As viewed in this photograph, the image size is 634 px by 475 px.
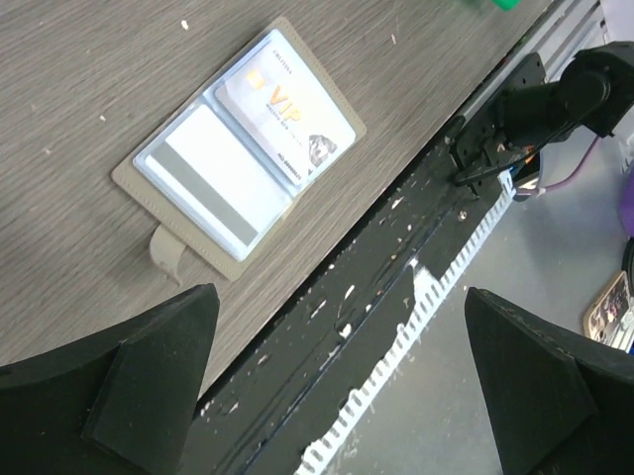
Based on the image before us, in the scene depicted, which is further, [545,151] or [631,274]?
[631,274]

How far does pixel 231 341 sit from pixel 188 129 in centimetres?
14.8

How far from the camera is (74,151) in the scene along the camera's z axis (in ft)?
0.819

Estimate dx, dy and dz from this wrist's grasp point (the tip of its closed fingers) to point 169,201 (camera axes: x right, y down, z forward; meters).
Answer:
(-0.099, -0.041, 0.124)

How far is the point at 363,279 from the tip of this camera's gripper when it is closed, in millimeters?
227

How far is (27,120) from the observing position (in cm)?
23.7

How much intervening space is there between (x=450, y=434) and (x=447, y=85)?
1.205ft

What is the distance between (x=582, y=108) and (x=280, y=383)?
347 mm

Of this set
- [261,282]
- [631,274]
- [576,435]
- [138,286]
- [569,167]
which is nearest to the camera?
[576,435]

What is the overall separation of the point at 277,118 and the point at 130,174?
0.102 meters

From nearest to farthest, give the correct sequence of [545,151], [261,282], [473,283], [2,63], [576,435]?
[576,435]
[2,63]
[261,282]
[473,283]
[545,151]

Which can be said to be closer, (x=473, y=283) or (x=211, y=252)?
(x=211, y=252)

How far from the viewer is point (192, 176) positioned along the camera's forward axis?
275 mm

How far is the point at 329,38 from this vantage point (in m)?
0.339

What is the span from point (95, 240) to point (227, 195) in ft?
0.269

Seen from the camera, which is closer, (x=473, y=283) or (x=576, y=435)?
(x=576, y=435)

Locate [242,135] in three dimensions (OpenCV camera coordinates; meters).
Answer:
(-0.050, -0.069, 0.291)

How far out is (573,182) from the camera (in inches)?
22.55

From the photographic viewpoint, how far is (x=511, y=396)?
10.5 centimetres

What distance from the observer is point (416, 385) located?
1.363 ft

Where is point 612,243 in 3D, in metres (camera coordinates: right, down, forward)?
(0.481, 0.010, 0.659)

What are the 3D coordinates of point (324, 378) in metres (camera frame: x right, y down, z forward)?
(0.007, 0.116, 0.352)

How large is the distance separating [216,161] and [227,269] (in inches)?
2.88

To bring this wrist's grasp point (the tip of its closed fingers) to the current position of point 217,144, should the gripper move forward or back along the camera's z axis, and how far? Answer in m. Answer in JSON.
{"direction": "forward", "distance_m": 0.133}

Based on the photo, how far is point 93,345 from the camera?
9.2cm

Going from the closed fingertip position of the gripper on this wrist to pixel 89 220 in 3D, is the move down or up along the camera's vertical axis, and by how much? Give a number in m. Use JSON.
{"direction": "up", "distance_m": 0.029}

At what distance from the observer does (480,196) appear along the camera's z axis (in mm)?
453
